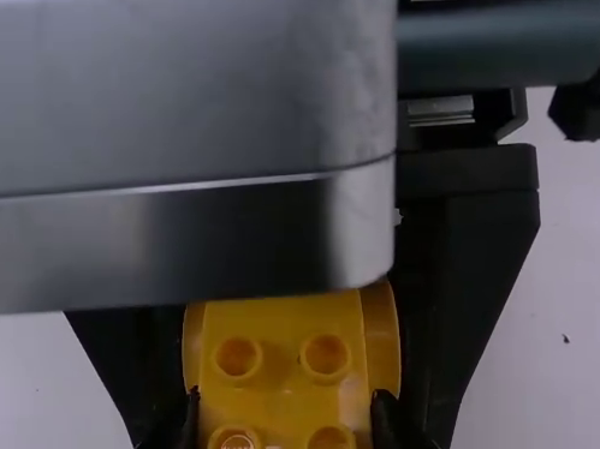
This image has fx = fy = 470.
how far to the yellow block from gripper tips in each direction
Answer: left 0.000 meters; up 0.013 meters; back 0.000 meters
